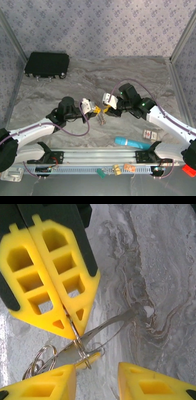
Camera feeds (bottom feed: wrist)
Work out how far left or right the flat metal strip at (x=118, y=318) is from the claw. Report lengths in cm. Probably 4 cm right.
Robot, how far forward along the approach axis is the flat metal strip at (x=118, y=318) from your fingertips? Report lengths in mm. Still 194 mm.
